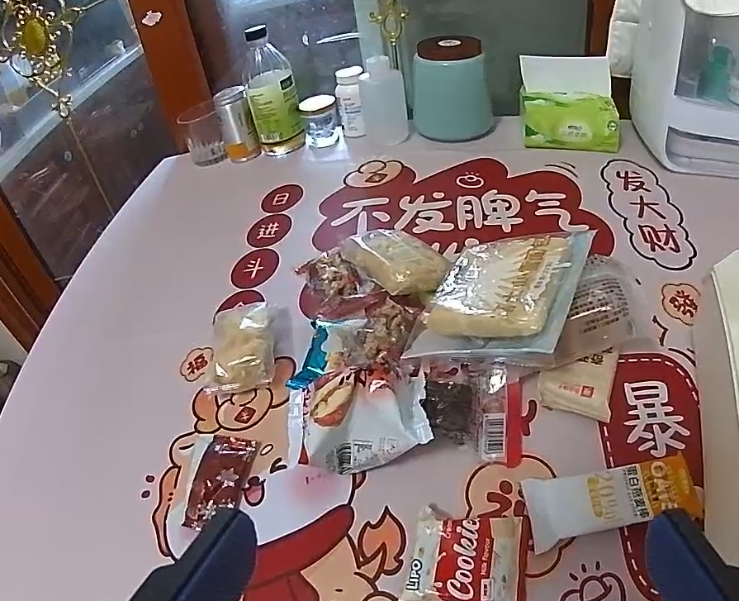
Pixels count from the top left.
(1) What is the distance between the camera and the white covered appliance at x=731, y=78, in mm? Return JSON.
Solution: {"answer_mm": 460}
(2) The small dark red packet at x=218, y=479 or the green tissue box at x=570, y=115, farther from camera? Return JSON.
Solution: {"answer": "green tissue box"}
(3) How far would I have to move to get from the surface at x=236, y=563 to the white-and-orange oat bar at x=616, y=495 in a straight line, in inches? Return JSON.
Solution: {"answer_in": 10.8}
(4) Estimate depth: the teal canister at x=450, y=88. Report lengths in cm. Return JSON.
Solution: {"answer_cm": 61.5}
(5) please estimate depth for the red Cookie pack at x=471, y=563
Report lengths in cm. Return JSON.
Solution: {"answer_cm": 27.7}
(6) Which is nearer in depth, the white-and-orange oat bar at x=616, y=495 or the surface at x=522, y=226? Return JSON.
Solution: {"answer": "white-and-orange oat bar at x=616, y=495"}
